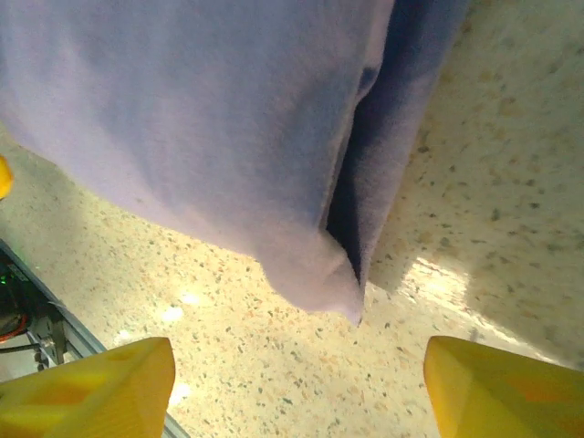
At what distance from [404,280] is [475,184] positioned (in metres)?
0.037

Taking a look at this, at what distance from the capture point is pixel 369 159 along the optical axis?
0.338ft

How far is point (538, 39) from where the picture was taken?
0.079 metres

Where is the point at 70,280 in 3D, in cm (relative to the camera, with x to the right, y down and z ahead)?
(-19.7, 5.1, 31.3)

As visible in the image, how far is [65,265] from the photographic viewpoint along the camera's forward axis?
1.020ft

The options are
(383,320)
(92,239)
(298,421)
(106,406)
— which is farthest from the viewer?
(92,239)

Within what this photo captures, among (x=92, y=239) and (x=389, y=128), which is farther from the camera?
(x=92, y=239)

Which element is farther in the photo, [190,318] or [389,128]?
[190,318]

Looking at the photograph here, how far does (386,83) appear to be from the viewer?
0.310ft

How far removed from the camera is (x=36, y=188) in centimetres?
30.7

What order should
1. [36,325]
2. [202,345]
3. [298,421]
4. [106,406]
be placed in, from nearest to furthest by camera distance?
[106,406] < [298,421] < [202,345] < [36,325]

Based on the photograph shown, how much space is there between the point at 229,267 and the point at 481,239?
11.0 centimetres

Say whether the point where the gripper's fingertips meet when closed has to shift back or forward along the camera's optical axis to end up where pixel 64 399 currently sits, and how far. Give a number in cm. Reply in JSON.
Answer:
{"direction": "back", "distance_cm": 2.4}

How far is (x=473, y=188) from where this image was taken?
0.096 m

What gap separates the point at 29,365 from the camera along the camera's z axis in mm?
498

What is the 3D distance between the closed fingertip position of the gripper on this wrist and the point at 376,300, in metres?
0.041

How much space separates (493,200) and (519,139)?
16mm

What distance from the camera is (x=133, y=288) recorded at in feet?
0.784

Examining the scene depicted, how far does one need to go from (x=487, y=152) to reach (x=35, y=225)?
1.256ft

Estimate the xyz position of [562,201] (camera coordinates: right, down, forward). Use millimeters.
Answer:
(64, -5, 84)

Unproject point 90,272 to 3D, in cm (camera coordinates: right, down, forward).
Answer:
(-15.9, 3.9, 27.8)

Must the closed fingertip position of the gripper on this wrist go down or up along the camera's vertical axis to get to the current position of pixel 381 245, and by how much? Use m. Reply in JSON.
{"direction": "up", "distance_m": 0.027}

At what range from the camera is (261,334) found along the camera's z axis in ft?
0.547

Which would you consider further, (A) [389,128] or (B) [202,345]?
(B) [202,345]

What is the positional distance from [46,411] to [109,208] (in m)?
0.192

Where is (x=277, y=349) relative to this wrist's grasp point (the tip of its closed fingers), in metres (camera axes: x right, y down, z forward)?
(-0.008, 0.023, 0.069)

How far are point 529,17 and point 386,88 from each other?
3.4cm
